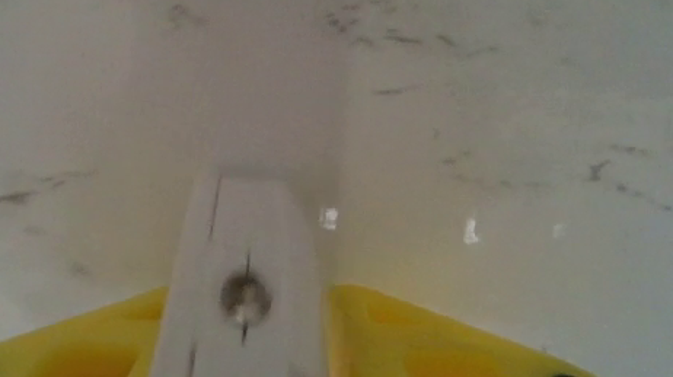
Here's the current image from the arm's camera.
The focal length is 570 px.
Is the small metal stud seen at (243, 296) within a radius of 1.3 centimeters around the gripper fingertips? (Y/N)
N.
